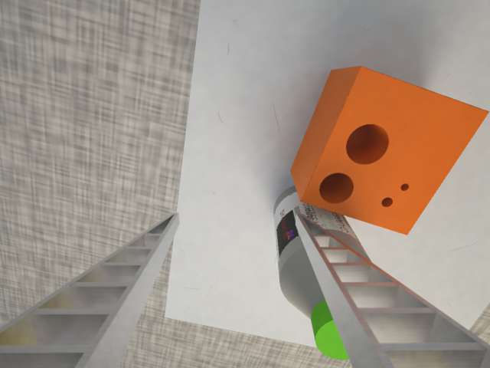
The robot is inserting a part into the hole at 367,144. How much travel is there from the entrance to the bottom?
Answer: 3.1 cm
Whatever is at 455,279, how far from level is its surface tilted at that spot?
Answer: 0°
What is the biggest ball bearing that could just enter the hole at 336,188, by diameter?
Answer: 2.2 cm
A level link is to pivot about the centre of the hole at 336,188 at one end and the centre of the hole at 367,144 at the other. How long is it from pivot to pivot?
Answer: 3.3 cm
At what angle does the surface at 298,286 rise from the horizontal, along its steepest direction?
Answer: 57°
